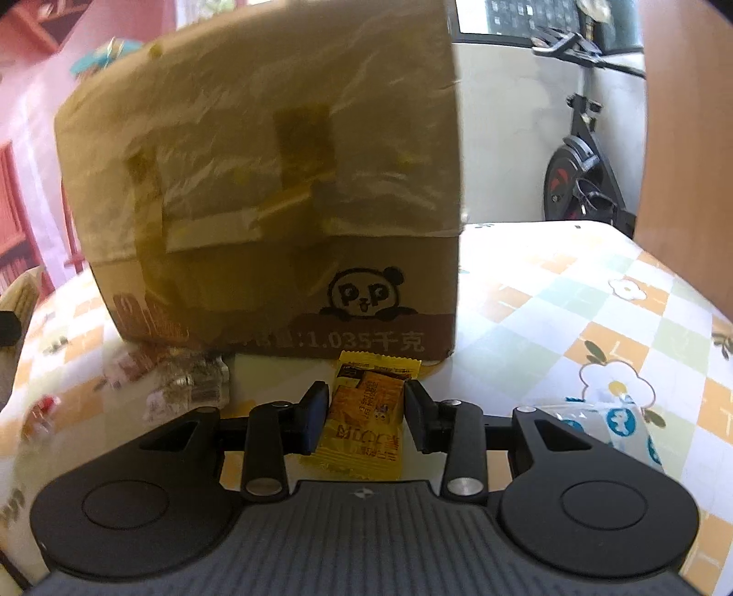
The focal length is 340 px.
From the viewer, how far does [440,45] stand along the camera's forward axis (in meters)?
0.122

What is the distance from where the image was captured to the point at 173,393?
198mm

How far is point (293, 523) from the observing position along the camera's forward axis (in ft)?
0.151

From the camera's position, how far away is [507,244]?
0.371 meters

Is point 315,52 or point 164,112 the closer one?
point 315,52

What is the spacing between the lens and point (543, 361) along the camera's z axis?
0.679 ft

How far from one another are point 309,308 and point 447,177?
0.371ft

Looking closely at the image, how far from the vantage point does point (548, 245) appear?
1.183 ft

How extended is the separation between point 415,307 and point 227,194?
0.127 meters

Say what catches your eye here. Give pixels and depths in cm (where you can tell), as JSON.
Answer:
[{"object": "tablecloth", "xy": [572, 284], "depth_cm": 28.0}, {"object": "crumpled clear wrapper", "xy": [183, 385]}, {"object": "box", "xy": [274, 183], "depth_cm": 16.7}, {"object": "blue-and-white packet", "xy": [614, 426], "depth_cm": 11.6}, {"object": "yellow snack sachet", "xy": [363, 417], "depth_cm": 12.7}]

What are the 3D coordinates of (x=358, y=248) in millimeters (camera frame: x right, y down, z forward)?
(-3, -29, 185)

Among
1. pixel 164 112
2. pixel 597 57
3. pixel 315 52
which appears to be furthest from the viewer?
pixel 597 57

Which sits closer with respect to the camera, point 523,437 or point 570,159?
point 523,437

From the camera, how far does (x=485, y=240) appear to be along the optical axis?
39.0 cm

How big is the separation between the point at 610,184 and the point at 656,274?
0.864 m

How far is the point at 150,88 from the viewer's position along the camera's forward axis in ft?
0.465

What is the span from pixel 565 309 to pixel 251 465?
0.888ft

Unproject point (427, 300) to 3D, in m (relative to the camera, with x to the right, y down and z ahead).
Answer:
(0.037, 0.000, 0.199)
